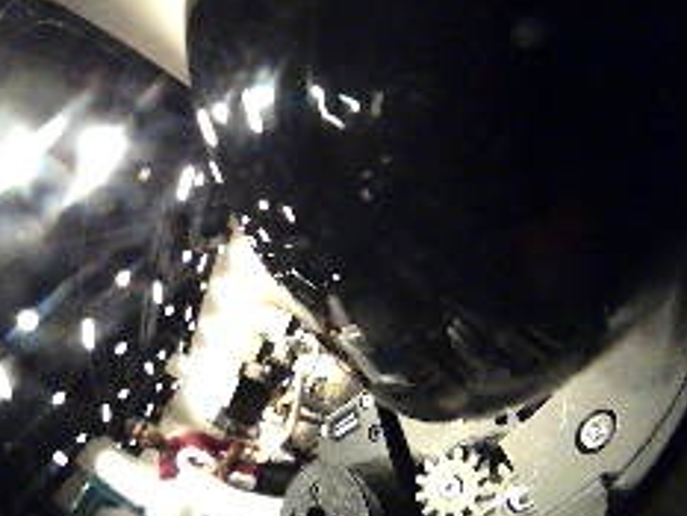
Distance between the spot at (131, 213) and the spot at (172, 375) please
(in cm) Reply in plain English. -> Around 537 cm, point to point.
If you measured from the camera, how much farther would the spot at (172, 375) be than the spot at (157, 296)? (in cm) Reply in plain English. -> Around 159 cm, I think.
Estimate the distance between the camera and the spot at (225, 266). (in cm) Reply in plain English. -> Somewhere near 543 cm.
Depth of the spot at (148, 145) from the viewer? (in cm) Reply in plain English. -> Its depth is about 210 cm.
I want the one farther from the camera, the spot at (131, 213) or the spot at (145, 95). Reply in plain English. -> the spot at (131, 213)
depth of the spot at (290, 405)
(in cm) Reply in plain English. -> About 168 cm from the camera.
Please determine how far apart the spot at (145, 95) and the spot at (225, 266) are. (in cm) Reply in plain English. -> roughly 448 cm
